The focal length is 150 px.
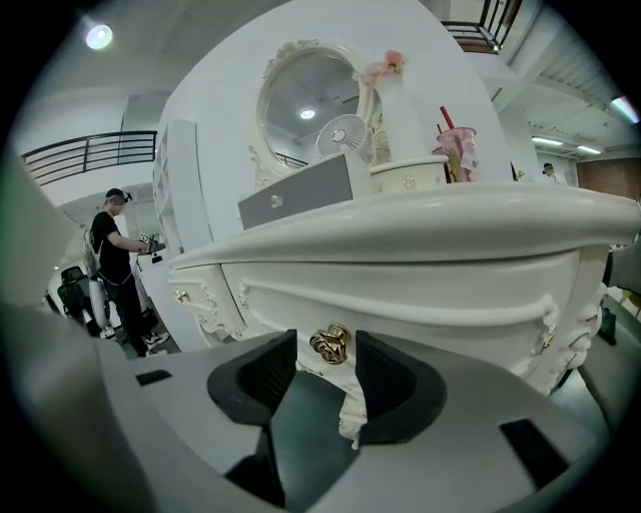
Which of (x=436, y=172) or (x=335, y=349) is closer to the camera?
(x=335, y=349)

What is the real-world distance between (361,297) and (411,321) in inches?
1.32

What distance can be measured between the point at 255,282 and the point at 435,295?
6.68 inches

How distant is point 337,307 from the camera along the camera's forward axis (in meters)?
0.111

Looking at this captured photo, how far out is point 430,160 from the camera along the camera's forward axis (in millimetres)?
241

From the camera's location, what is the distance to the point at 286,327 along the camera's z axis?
164 mm

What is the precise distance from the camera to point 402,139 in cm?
26.0

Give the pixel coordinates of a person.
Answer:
[117, 266]

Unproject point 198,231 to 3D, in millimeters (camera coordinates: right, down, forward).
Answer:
(-948, -195, 961)

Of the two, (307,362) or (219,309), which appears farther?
(219,309)

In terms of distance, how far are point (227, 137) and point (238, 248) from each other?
3.144 feet

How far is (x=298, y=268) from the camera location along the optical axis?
0.119 metres

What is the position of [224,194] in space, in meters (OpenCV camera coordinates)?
(-0.602, -0.385, 0.799)

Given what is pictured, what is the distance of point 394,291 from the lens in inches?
3.12

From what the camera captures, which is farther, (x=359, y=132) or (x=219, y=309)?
(x=359, y=132)

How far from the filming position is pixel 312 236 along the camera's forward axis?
0.279 ft

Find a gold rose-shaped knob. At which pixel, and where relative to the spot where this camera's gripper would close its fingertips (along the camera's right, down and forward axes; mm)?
(330, 343), offset (13, 22, 14)

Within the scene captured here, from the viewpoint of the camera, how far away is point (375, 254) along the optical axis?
73 millimetres

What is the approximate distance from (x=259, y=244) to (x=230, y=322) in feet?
0.666
